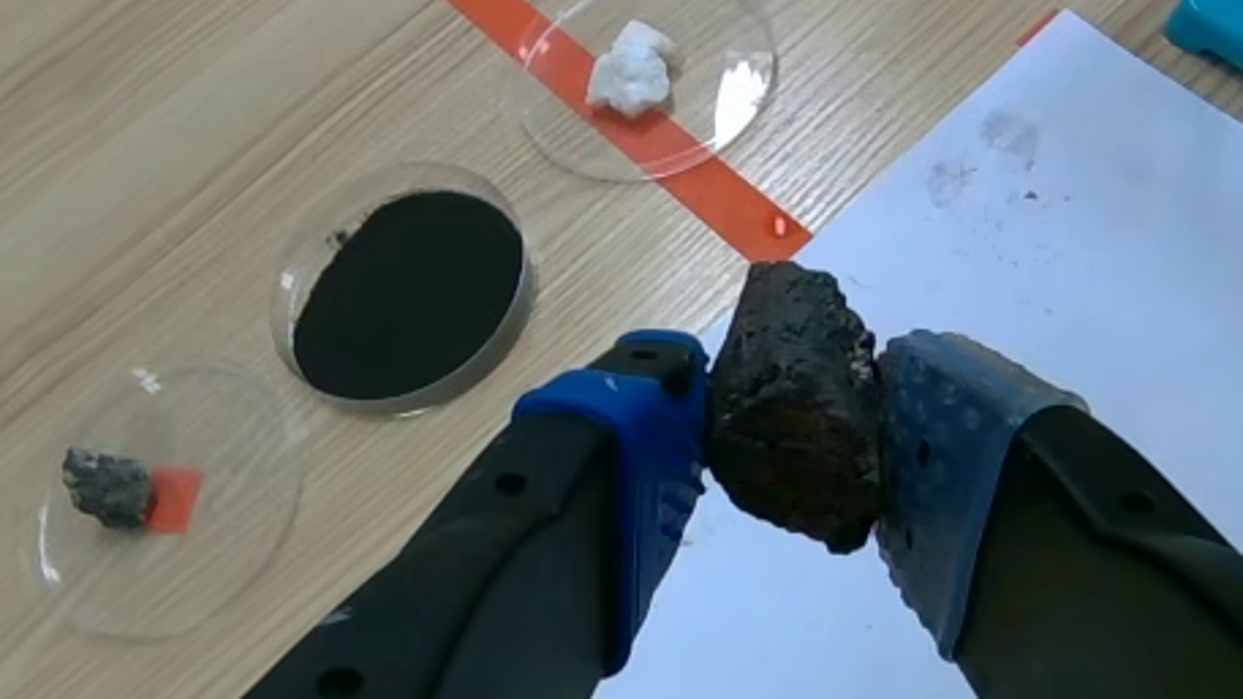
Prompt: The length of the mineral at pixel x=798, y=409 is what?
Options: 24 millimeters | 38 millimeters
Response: 38 millimeters

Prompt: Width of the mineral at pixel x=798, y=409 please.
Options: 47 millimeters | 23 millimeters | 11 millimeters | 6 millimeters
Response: 23 millimeters

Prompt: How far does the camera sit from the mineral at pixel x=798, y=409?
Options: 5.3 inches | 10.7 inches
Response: 5.3 inches

